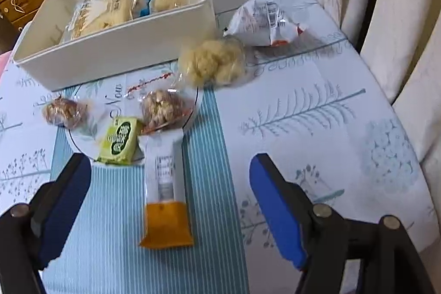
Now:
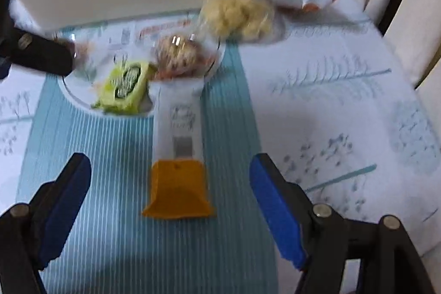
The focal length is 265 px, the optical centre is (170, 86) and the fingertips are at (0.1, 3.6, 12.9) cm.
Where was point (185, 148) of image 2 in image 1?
[168, 192]
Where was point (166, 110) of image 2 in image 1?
[152, 161]
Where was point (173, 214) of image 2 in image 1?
[164, 244]
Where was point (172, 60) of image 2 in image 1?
[153, 117]
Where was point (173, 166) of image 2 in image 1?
[158, 208]
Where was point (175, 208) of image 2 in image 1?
[164, 239]
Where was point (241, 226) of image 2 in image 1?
[218, 251]
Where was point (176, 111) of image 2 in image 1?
[159, 161]
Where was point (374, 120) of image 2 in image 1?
[344, 145]
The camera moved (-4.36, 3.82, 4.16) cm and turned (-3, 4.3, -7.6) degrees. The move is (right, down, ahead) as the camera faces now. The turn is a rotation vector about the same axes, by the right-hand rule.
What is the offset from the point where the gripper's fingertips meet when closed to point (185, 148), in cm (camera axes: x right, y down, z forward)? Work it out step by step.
In image 1: (168, 192)
Lens distortion: small
Corrected for the turn = (168, 192) rotated by (3, -4.3, 7.6) degrees = (135, 174)
Disparity in x = 135 - 185 = -50 px
Pixels from centre = 135 - 170 = -35 px
Depth = (focal length * move right - pixels from centre * move ahead) / disparity = (265 * (-4.36) - (-35) * 4.16) / (-50) = (-1155.4 - (-145.6)) / (-50) = -1009.8 / (-50) = 20.2 cm
Right of the camera = (x - centre x) * depth / focal length = (185 - 170) * 20.2 / 265 = 1.1 cm
Down from the camera = (y - centre y) * depth / focal length = (148 - 86) * 20.2 / 265 = 4.7 cm
Offset = (right, down, depth) - fingertips = (1.1, 4.7, 20.2) - (0.1, 3.6, 12.9) = (1.0, 1.1, 7.3) cm
Between the fingers? no
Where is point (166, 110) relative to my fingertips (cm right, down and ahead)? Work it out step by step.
In image 1: (152, 161)
Lens distortion: small
Corrected for the turn = (152, 161) rotated by (3, -4.3, 7.6) degrees = (123, 143)
Disparity in x = 123 - 166 = -43 px
Pixels from centre = 123 - 170 = -47 px
Depth = (focal length * move right - pixels from centre * move ahead) / disparity = (265 * (-4.36) - (-47) * 4.16) / (-43) = (-1155.4 - (-195.52)) / (-43) = -959.88 / (-43) = 22.3 cm
Right of the camera = (x - centre x) * depth / focal length = (166 - 170) * 22.3 / 265 = -0.3 cm
Down from the camera = (y - centre y) * depth / focal length = (110 - 86) * 22.3 / 265 = 2.0 cm
Offset = (right, down, depth) - fingertips = (-0.3, 2.0, 22.3) - (0.1, 3.6, 12.9) = (-0.4, -1.6, 9.4) cm
Between the fingers? no
